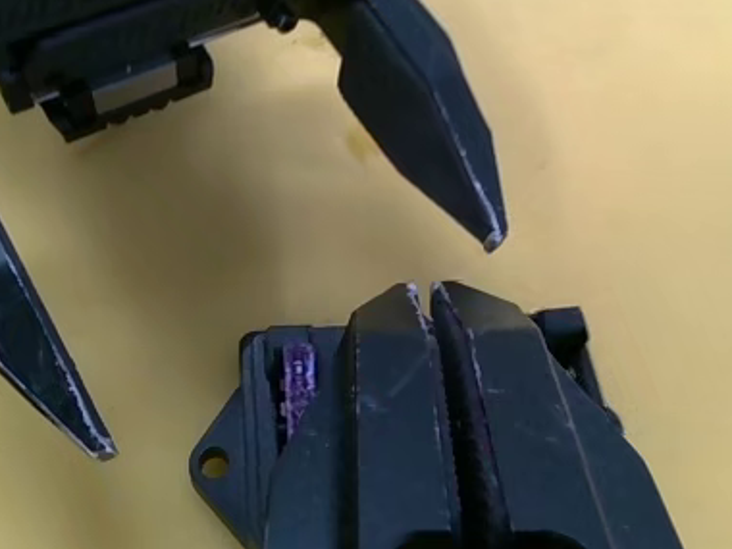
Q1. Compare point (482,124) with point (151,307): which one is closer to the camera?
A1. Point (482,124).

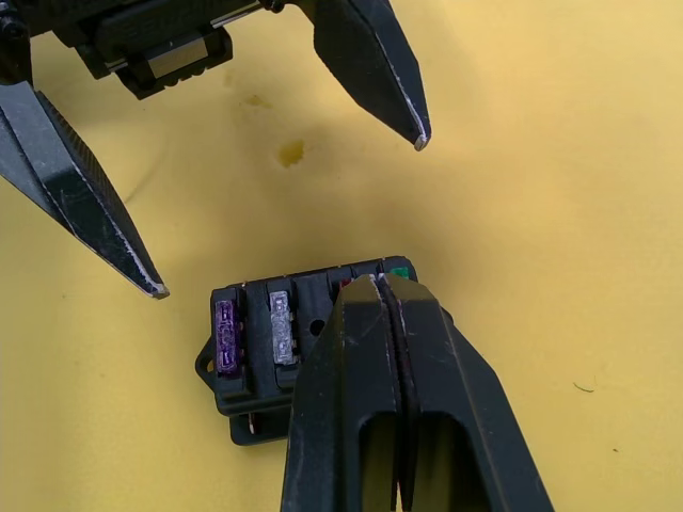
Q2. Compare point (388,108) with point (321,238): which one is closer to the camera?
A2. Point (388,108).

